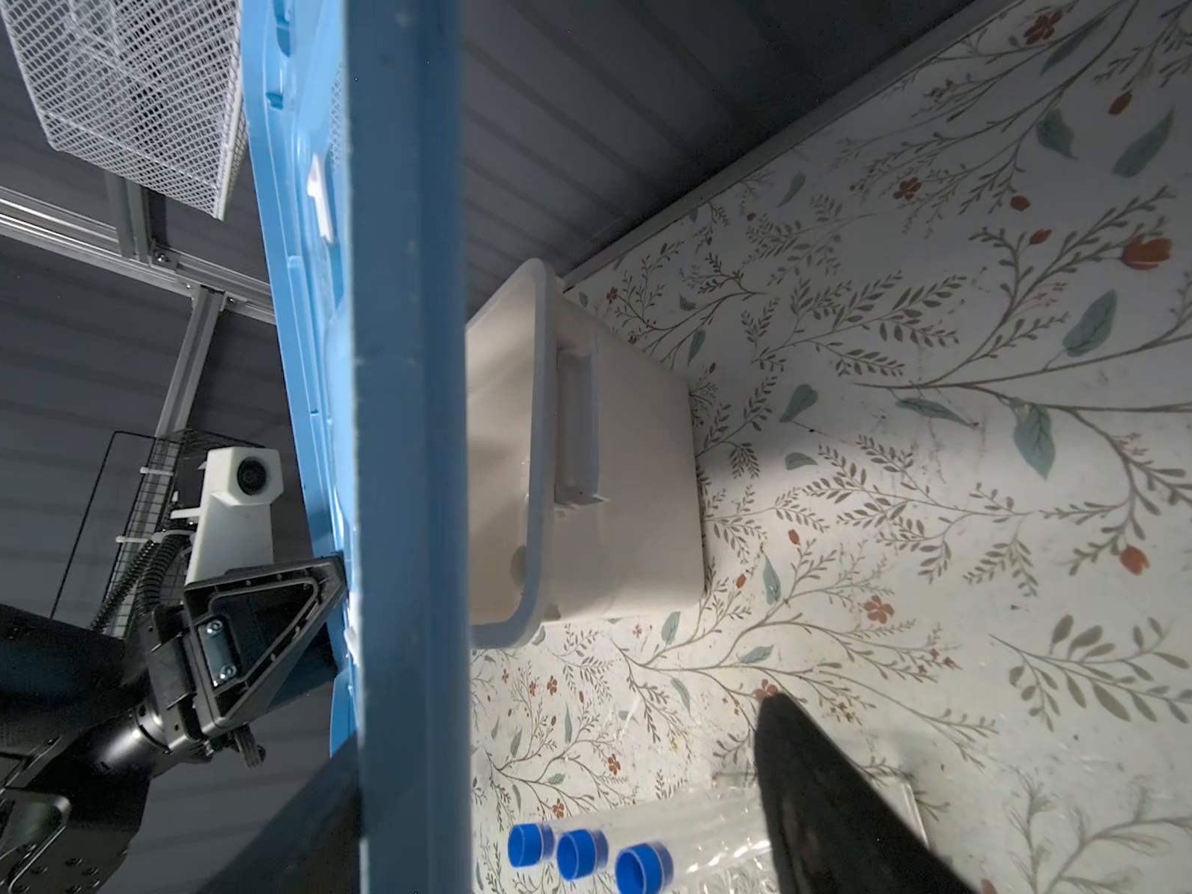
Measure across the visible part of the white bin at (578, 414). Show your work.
Real size ≈ 18.6 cm
Edges: (578, 308), (587, 617)
Size in pixels = √((587 − 578)² + (617 − 308)²) = 309 px
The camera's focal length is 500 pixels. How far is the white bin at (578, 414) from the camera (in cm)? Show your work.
Depth = focal length × real size ÷ size in pixels = 500 × 18.6 ÷ 309 = 30.1 cm
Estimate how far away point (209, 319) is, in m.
0.764
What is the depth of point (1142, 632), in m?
0.205
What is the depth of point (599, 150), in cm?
49.1
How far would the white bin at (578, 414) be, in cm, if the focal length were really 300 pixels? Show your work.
Depth = focal length × real size ÷ size in pixels = 300 × 18.6 ÷ 309 = 18.1 cm
